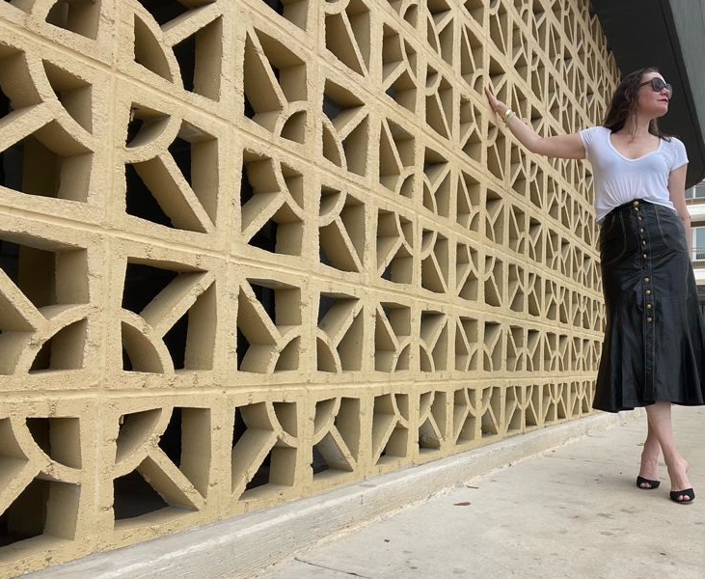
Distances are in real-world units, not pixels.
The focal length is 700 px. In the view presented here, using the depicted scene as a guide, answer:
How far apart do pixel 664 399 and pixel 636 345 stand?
0.31m

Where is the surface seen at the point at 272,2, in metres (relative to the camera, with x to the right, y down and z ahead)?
(-0.39, -1.39, 3.42)

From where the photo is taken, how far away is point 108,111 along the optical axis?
71.2 inches

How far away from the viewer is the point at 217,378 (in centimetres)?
214

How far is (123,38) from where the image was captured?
1.85 metres

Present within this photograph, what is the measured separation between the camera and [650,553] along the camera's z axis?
250 centimetres

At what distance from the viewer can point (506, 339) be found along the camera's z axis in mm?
4587

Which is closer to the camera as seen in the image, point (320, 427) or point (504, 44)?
point (320, 427)

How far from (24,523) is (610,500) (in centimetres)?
258

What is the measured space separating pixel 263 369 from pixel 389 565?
2.54 feet

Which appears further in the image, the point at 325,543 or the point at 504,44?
the point at 504,44

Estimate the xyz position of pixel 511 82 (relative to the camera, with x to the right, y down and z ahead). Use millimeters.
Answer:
(1081, -1405, 4751)

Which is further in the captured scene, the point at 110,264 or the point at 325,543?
the point at 325,543

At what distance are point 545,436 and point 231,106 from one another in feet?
11.9

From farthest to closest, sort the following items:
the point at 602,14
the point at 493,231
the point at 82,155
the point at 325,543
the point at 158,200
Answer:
1. the point at 602,14
2. the point at 493,231
3. the point at 325,543
4. the point at 158,200
5. the point at 82,155

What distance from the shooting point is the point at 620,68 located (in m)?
8.36

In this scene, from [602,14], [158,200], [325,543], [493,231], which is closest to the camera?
[158,200]

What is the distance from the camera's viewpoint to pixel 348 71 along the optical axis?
287cm

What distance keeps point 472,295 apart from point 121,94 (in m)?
2.72

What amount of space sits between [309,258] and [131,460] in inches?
40.0

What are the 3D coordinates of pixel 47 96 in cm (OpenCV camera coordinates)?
(-72, -45, 165)

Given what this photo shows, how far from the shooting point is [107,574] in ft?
5.44

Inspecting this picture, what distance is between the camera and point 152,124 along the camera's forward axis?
2039 millimetres
